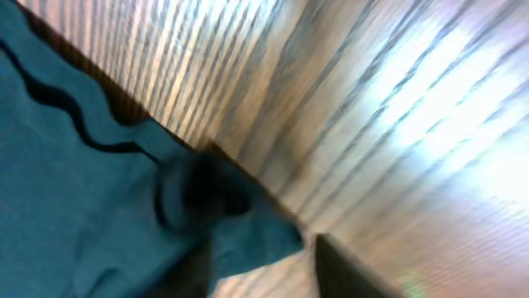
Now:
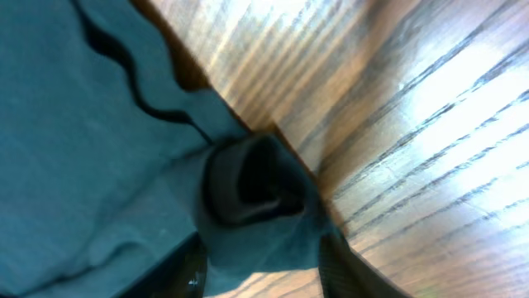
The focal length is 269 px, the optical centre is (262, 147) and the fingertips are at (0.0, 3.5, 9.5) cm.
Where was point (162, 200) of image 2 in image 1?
[128, 224]
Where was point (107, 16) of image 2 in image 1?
[51, 73]
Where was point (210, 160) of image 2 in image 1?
[159, 179]
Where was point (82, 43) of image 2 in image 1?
[28, 98]
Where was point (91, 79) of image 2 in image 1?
[45, 128]
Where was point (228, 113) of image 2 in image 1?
[171, 138]
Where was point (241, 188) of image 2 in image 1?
[187, 199]
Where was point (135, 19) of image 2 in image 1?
[74, 73]
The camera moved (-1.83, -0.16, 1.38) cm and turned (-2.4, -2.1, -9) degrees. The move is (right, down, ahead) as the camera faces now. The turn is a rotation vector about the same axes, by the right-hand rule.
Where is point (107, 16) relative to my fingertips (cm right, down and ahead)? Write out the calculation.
In image 1: (51, 73)
Lens distortion: small
With the camera's turn undone = (51, 73) rotated by (2.4, 2.1, 9) degrees = (78, 32)
Disparity in x = 78 - 107 = -29 px
Pixels from centre = 78 - 262 = -184 px
Depth = (focal length * move right - pixels from centre * move ahead) / disparity = (269 * (-1.83) - (-184) * 1.38) / (-29) = (-492.27 - (-253.92)) / (-29) = -238.35 / (-29) = 8.2 cm
Right of the camera = (x - centre x) * depth / focal length = (107 - 262) * 8.2 / 269 = -4.7 cm
Down from the camera = (y - centre y) * depth / focal length = (16 - 147) * 8.2 / 269 = -4.0 cm
From the fingertips = (right, down, depth) - fingertips = (-4.7, -4.0, 8.2) - (0.0, 3.5, 9.5) = (-4.7, -7.5, -1.3) cm
Would the fingertips close on that exact spot? no
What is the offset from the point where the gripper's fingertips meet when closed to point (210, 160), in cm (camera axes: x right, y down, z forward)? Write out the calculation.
In image 1: (159, 179)
Lens distortion: small
With the camera's turn undone = (159, 179) rotated by (2.4, 2.1, 9) degrees = (168, 152)
Disparity in x = 168 - 210 = -42 px
Pixels from centre = 168 - 262 = -94 px
Depth = (focal length * move right - pixels from centre * move ahead) / disparity = (269 * (-1.83) - (-94) * 1.38) / (-42) = (-492.27 - (-129.72)) / (-42) = -362.55 / (-42) = 8.6 cm
Right of the camera = (x - centre x) * depth / focal length = (210 - 262) * 8.6 / 269 = -1.7 cm
Down from the camera = (y - centre y) * depth / focal length = (160 - 147) * 8.6 / 269 = 0.4 cm
From the fingertips = (right, down, depth) - fingertips = (-1.7, 0.4, 8.6) - (0.0, 3.5, 9.5) = (-1.7, -3.1, -0.9) cm
Would the fingertips close on that exact spot? no
